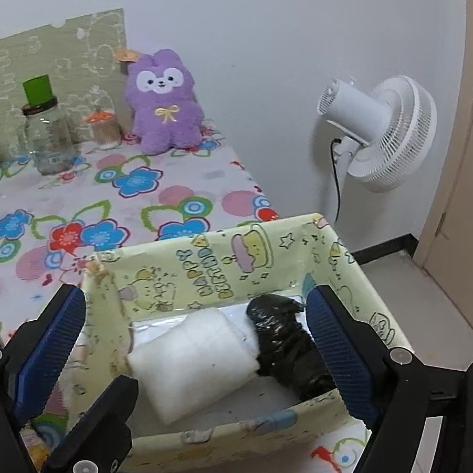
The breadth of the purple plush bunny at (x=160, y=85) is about 4.8 inches.
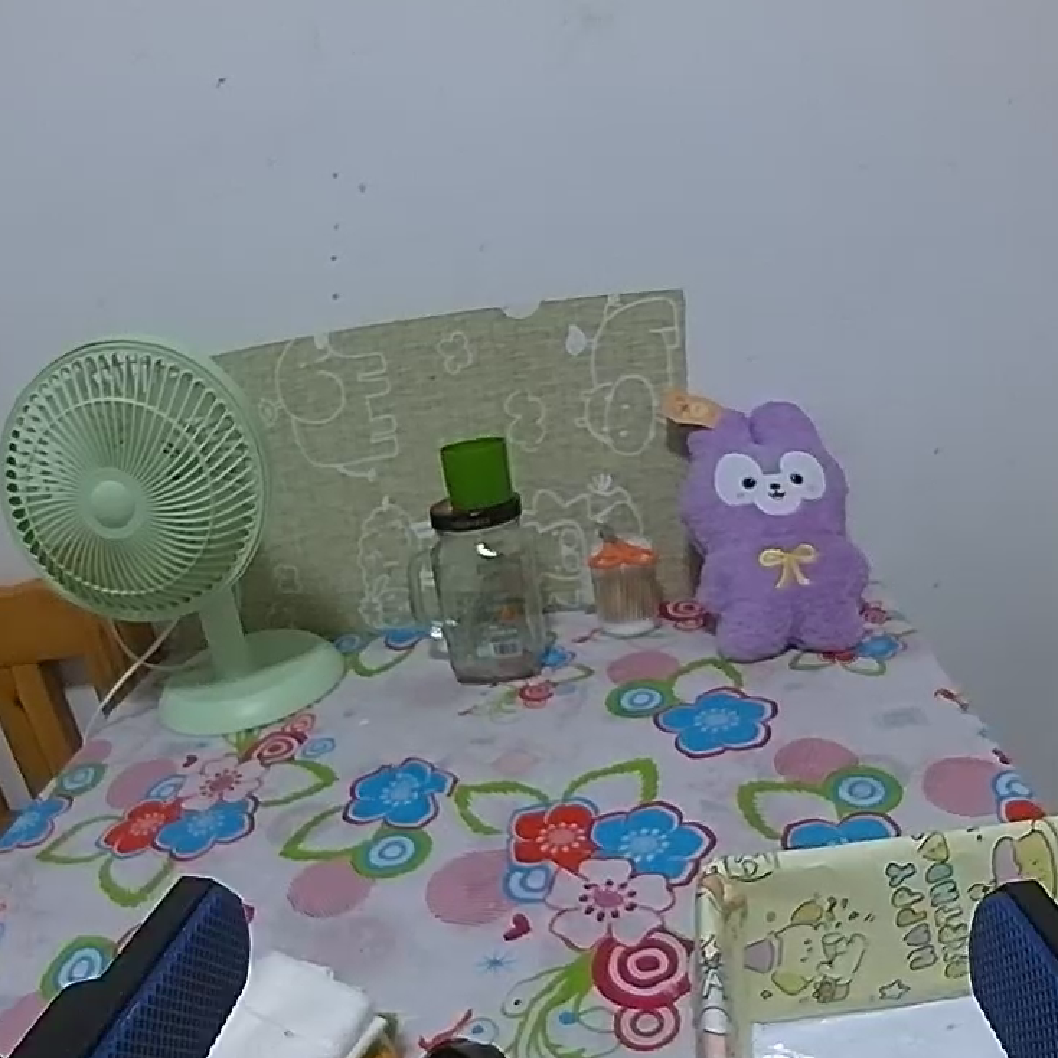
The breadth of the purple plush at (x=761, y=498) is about 4.8 inches.
